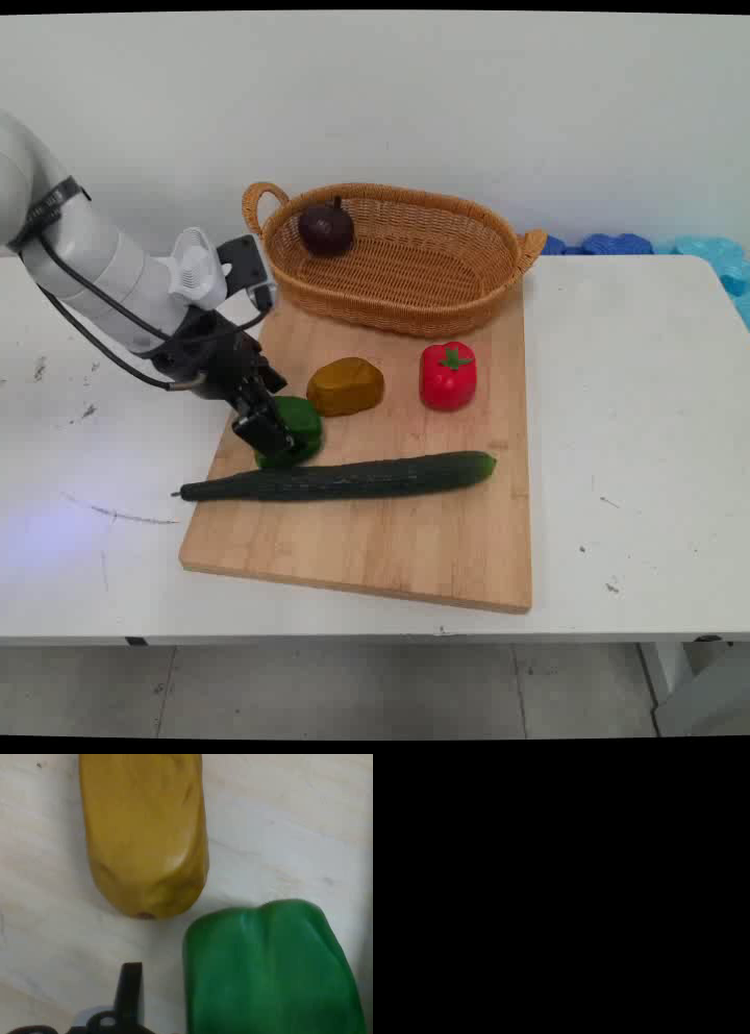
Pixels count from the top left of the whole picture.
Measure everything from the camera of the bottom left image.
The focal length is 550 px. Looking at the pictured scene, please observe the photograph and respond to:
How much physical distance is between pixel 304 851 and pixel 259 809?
0.091ft

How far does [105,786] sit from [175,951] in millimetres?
78

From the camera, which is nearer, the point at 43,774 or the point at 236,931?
the point at 236,931

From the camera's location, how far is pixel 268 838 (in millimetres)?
251

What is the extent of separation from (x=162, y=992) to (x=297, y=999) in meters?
0.07

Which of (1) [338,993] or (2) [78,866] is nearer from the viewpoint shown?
(1) [338,993]

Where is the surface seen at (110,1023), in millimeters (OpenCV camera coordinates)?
(-19, 32, 135)

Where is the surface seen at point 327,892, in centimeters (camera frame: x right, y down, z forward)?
(6.2, -0.1, 24.6)

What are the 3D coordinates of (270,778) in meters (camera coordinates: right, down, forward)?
(0.038, -0.053, 0.257)

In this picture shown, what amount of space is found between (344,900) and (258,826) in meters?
0.05

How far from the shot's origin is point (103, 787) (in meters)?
0.20

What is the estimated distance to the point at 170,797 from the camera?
0.20 m

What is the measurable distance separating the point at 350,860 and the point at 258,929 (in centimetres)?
7.8

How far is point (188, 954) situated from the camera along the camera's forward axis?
197mm

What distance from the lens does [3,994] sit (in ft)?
0.76

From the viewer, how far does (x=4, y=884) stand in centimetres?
24.2

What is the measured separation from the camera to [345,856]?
250 millimetres

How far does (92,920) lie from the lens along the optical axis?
0.786 ft

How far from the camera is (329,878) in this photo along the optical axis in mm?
247

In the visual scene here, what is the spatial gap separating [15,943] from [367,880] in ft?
0.51
